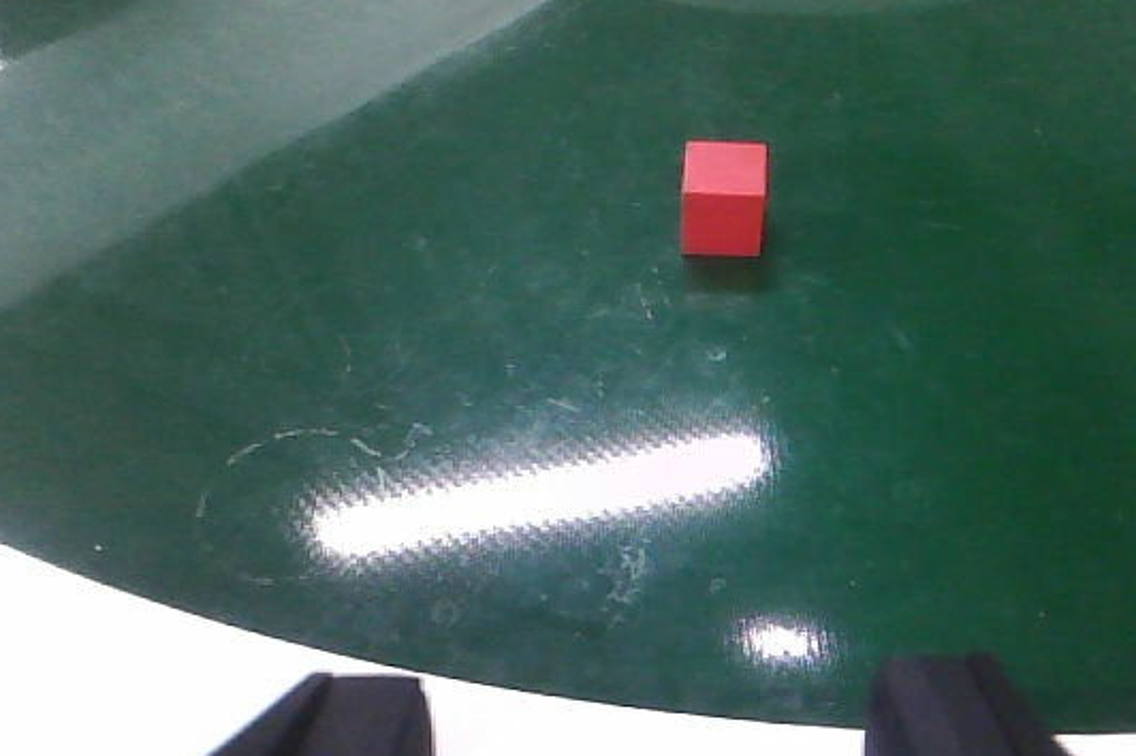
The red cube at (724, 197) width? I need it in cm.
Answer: Just about 3.6 centimeters.
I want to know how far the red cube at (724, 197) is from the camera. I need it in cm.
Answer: 45.2 centimeters from the camera.
